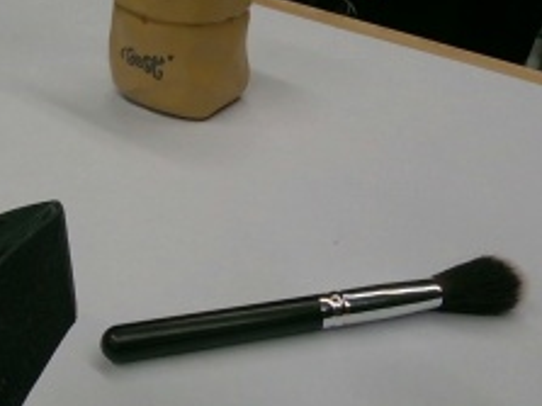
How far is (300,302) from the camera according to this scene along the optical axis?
0.606 feet

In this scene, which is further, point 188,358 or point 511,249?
point 511,249

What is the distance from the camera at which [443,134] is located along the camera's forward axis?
0.321 meters

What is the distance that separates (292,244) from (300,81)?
176 millimetres

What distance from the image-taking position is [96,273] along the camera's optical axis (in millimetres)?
208

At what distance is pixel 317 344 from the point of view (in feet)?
0.612

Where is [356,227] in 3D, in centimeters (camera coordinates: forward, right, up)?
(24.2, 3.9, -1.1)

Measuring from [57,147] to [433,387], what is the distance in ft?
0.713

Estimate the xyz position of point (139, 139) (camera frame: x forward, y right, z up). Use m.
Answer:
(0.292, -0.072, 0.035)

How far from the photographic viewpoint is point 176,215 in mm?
241

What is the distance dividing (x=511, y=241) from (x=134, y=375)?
0.173m

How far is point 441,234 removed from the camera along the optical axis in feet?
0.790

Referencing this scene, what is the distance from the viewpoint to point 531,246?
0.237 meters

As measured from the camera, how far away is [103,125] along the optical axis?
302mm

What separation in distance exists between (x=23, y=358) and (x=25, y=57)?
0.352m

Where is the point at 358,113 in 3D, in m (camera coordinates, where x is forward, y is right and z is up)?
(0.337, 0.056, 0.058)

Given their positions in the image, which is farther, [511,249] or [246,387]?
[511,249]

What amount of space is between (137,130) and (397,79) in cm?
19.5

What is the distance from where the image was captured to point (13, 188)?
249 millimetres

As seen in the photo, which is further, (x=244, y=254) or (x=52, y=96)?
(x=52, y=96)

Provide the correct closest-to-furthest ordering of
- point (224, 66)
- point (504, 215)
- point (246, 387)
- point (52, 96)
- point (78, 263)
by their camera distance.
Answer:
point (246, 387), point (78, 263), point (504, 215), point (224, 66), point (52, 96)

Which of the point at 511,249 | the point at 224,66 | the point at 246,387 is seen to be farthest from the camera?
the point at 224,66

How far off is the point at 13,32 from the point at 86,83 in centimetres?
11.4
